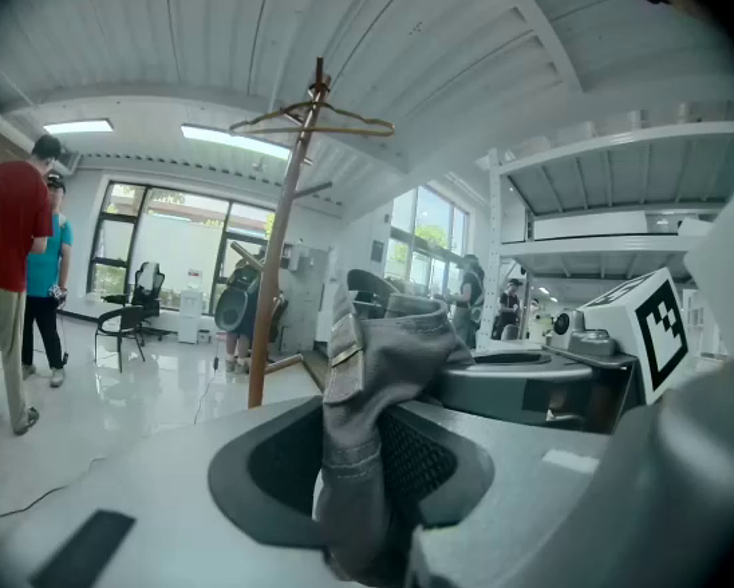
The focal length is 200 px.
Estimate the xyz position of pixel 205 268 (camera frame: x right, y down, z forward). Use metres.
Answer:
(-2.795, -0.447, 2.888)

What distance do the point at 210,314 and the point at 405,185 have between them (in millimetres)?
3815

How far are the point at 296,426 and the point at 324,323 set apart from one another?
3.505 m

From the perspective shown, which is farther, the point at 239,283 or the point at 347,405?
the point at 239,283

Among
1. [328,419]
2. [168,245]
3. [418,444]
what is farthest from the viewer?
[168,245]

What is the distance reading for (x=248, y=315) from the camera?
215.5cm

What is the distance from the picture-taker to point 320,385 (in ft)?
7.246

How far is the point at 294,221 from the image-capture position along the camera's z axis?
3.368 m

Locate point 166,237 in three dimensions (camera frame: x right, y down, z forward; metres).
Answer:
(-3.429, -0.983, 2.479)

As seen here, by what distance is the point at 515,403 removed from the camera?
92mm

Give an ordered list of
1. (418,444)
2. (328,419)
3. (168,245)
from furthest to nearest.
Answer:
1. (168,245)
2. (328,419)
3. (418,444)

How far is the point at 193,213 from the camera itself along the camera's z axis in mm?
2717

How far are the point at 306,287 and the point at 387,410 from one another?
3389 millimetres

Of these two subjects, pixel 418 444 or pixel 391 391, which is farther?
pixel 391 391

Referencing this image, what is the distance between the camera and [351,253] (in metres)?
3.816

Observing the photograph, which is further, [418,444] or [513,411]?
[513,411]

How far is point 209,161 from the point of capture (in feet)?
7.835

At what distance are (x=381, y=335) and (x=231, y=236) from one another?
13.277 feet

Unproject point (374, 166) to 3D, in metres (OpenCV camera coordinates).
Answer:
(0.124, -1.768, 2.538)

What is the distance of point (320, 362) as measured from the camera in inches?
114.21

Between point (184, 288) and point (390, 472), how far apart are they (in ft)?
12.800

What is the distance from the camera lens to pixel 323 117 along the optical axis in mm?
1697

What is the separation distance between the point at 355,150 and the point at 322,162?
803 mm
